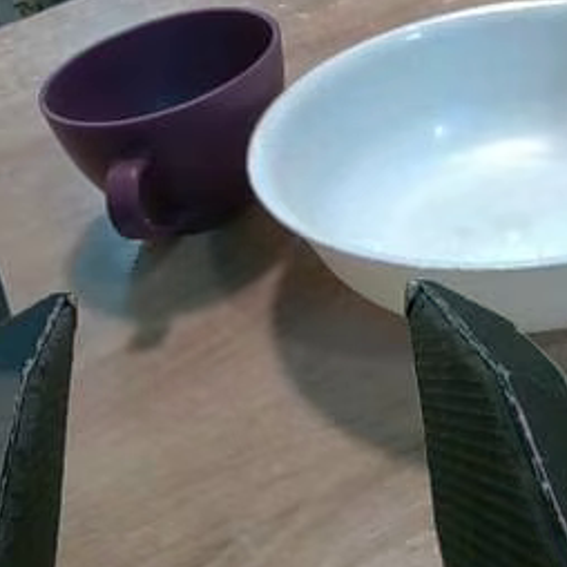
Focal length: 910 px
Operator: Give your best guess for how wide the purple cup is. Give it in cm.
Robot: Best guess: 8.2 cm.
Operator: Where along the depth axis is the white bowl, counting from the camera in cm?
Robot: That's 31.9 cm.
